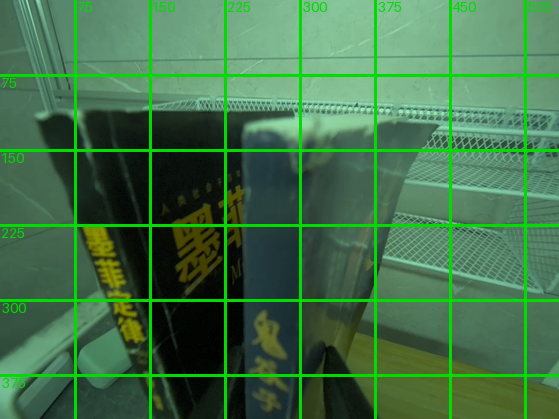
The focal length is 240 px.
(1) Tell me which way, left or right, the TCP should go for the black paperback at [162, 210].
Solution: Left
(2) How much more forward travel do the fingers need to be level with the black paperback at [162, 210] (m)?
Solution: 0.010 meters
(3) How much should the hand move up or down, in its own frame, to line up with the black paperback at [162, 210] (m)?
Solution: 0.054 meters up
